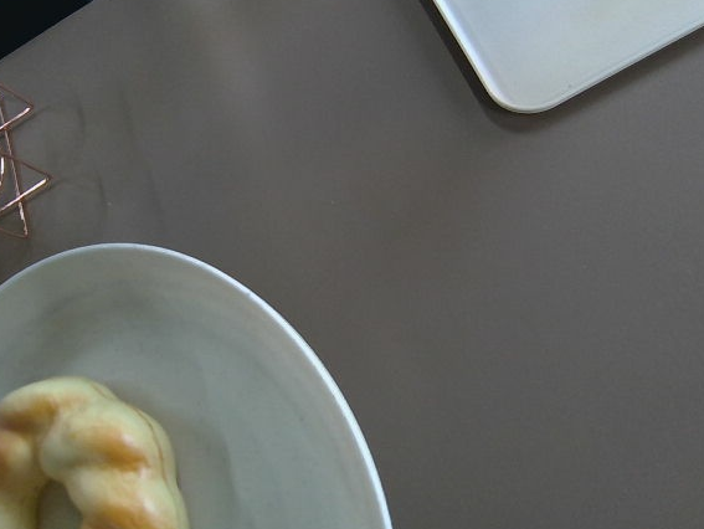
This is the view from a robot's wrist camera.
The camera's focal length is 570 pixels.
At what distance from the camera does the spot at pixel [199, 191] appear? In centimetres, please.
It's roughly 48.8 cm from the lens.

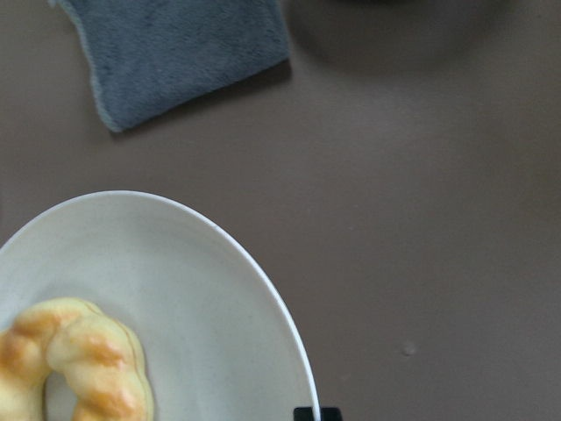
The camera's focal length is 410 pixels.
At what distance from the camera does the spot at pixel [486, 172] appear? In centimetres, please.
It's roughly 20.8 cm from the lens.

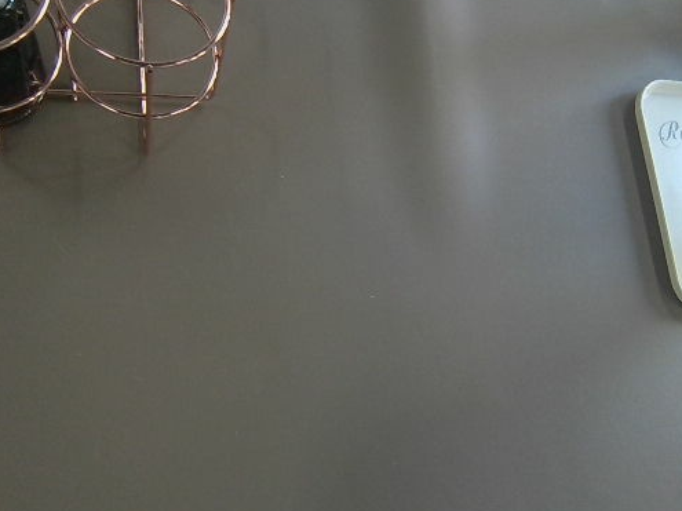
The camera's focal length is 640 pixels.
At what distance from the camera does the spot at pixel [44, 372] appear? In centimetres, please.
It's roughly 38.4 cm from the lens.

